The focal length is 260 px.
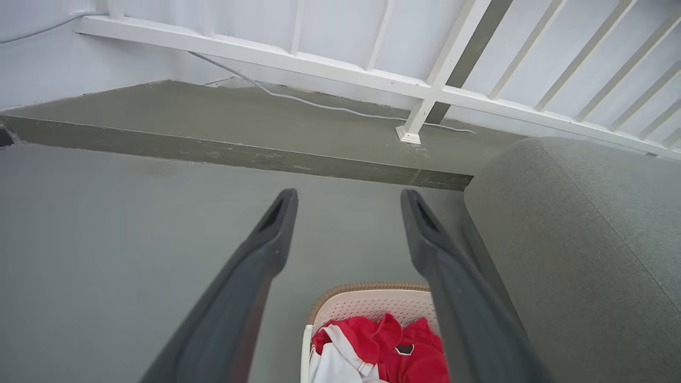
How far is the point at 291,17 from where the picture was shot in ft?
2.529

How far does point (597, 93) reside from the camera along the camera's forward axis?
819 mm

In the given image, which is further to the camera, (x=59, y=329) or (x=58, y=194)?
(x=58, y=194)

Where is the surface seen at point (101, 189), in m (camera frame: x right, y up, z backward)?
(-0.513, -0.011, -0.541)

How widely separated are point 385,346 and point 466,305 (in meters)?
0.452

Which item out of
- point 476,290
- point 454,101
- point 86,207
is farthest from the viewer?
point 454,101

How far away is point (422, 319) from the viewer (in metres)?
0.477

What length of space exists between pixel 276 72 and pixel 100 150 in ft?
1.739

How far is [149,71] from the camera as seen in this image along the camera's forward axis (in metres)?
0.694

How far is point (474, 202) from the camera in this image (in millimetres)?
616

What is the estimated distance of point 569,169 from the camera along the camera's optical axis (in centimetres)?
45.5

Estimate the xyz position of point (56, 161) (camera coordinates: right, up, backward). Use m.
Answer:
(-0.637, 0.050, -0.552)

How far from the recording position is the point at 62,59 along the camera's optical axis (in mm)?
531

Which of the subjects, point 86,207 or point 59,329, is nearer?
point 59,329

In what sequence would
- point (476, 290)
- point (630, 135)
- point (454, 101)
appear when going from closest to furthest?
point (476, 290) → point (454, 101) → point (630, 135)

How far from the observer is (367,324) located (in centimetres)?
45.5

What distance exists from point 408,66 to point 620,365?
907 millimetres

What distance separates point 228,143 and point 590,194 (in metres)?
0.725

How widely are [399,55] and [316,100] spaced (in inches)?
12.88

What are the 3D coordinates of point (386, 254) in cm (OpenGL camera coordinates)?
(11.0, -16.6, -61.5)

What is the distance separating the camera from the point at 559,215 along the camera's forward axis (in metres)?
0.432

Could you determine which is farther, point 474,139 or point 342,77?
point 474,139

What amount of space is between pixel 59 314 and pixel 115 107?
0.465m
